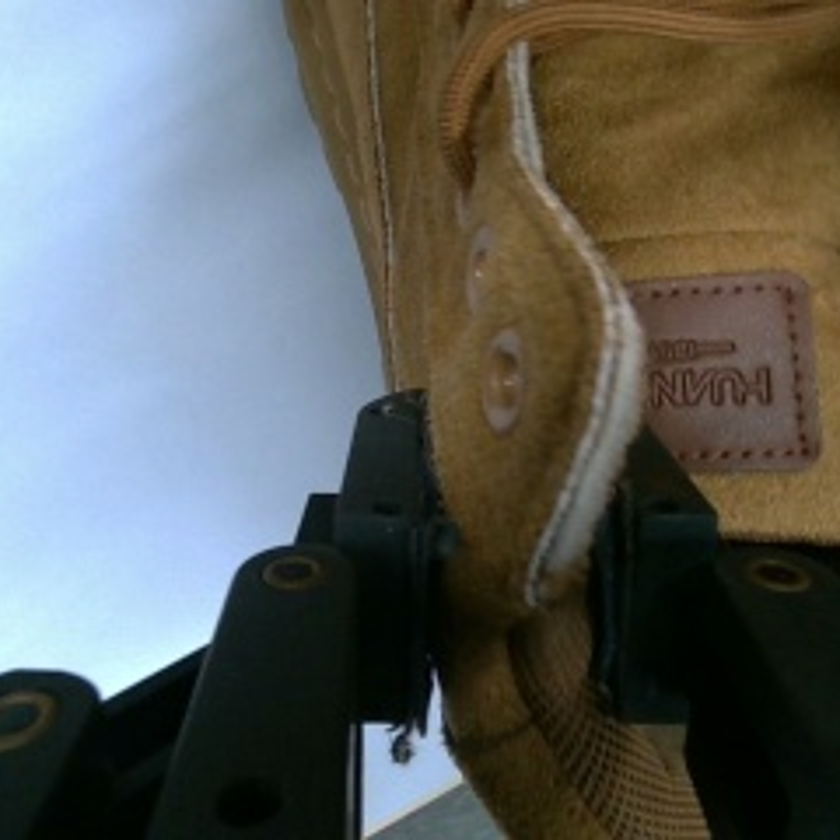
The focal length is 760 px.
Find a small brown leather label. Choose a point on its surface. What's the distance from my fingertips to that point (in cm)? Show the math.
Where the fingertips would meet: pixel (499, 463), depth ≈ 11.2 cm
Small brown leather label: pixel (726, 372), depth ≈ 9.4 cm
Forward = object depth - fingertip depth = 9.4 - 11.2 = -1.8 cm
Right of the fingertips ≈ 2.6 cm
Down from the fingertips ≈ -1.2 cm
Total distance = sqrt(forward^2 + right^2 + down^2) = sqrt((-1.8)^2 + 2.6^2 + (-1.2)^2) = 3.4 cm
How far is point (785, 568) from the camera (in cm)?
7.3
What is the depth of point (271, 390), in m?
0.215
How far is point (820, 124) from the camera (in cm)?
10.1
